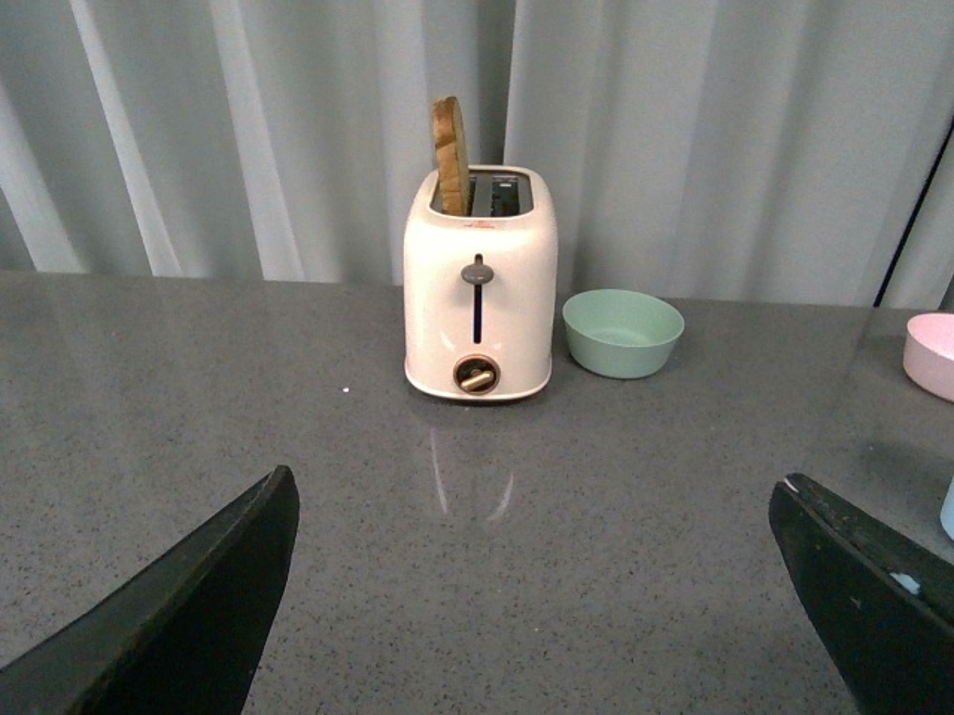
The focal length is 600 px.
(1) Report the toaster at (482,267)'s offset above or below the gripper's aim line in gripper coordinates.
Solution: 89 millimetres down
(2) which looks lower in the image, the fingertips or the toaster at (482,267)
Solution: The fingertips
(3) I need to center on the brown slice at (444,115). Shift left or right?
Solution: Left
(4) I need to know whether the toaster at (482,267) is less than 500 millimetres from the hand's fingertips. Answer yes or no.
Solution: Yes
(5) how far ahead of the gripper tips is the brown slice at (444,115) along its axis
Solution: 447 millimetres
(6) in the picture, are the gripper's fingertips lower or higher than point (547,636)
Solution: Higher
